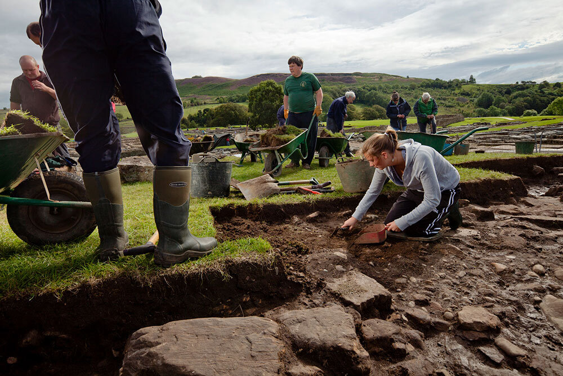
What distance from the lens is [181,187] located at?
6.73 ft

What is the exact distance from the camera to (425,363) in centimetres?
171

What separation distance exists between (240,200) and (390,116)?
9.38m

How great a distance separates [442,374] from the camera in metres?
1.64

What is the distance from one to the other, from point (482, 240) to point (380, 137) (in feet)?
5.45

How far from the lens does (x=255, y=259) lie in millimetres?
2320

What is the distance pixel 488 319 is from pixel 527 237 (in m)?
1.91

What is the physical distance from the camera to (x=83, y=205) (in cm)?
239

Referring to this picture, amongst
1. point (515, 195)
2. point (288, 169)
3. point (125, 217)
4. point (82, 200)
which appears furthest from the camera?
point (288, 169)

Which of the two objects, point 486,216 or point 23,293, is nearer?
point 23,293

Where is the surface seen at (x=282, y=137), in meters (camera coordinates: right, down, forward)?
(0.03, -1.10, 6.54)

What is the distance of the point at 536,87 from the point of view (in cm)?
7325

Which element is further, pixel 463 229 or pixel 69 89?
pixel 463 229

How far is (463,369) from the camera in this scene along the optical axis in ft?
5.51

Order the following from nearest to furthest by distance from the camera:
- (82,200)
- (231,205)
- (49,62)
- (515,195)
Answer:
(49,62), (82,200), (231,205), (515,195)

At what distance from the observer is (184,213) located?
2.12 metres

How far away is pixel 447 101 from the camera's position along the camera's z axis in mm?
69750

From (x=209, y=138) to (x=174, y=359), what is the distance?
9.12 m

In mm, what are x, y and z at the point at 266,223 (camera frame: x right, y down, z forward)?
(-206, 471, 3945)

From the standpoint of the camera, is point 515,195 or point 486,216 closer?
point 486,216

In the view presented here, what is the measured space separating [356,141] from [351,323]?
55.1ft

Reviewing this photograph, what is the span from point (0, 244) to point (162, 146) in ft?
6.21

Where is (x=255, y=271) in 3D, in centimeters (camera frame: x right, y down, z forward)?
(-20, 65, 230)
